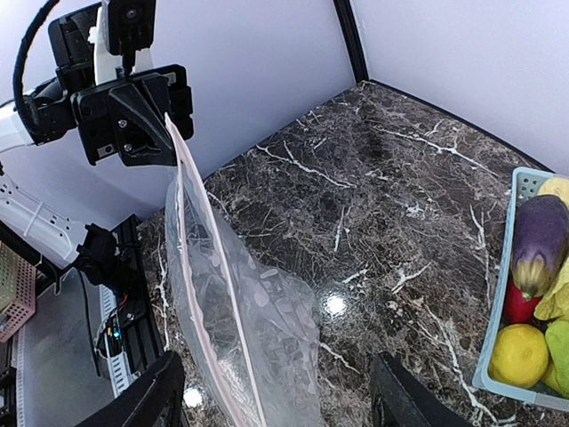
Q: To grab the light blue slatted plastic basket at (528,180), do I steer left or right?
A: right
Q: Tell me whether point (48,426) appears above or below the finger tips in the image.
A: below
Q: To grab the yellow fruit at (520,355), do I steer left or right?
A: right
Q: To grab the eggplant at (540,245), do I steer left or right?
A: right
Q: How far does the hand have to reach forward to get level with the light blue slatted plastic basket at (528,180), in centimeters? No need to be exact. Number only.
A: 25
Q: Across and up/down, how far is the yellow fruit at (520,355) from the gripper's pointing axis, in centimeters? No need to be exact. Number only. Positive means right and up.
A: 24, -13
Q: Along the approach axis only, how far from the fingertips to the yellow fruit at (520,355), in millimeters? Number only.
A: 67
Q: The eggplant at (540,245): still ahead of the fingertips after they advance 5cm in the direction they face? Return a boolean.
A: true
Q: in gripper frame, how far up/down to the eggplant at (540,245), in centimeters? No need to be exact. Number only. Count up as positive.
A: -3
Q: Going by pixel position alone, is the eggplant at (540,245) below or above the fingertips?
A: above
